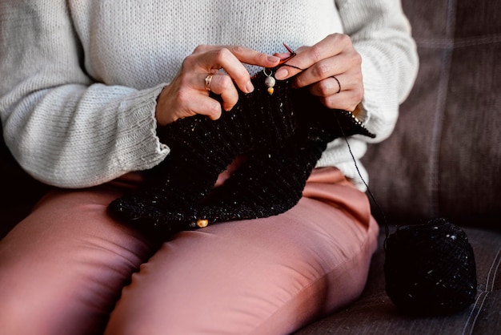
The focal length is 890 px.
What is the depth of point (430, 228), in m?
0.915
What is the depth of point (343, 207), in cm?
109.1
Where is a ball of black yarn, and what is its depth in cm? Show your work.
Position in the image: (430, 268)
Edge pixels: (406, 225), (454, 312)
Apparent span = √((454 − 406)² + (312 − 225)²) = 99 px
True span ≈ 10.0 cm
Depth = focal length × true span / apparent span = 890 × 10.0 / 99 = 89.9 cm
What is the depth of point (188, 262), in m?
0.912
